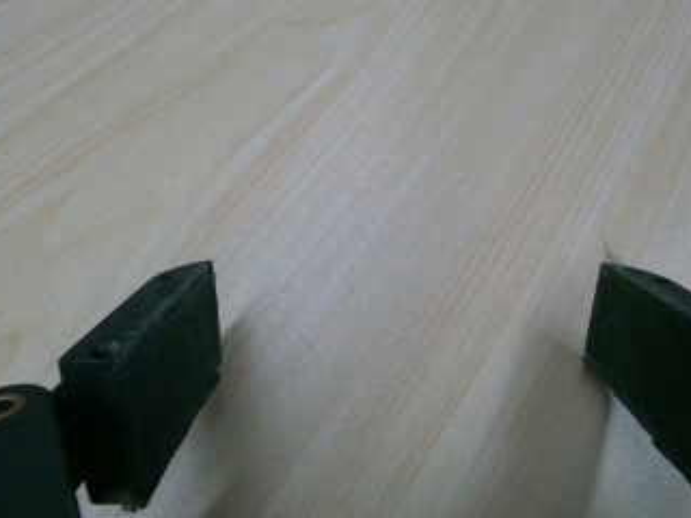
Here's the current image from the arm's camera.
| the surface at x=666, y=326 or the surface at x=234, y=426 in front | the surface at x=666, y=326 |
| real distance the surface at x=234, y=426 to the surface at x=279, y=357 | 1.7 cm |
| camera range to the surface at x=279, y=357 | 10.3 cm |
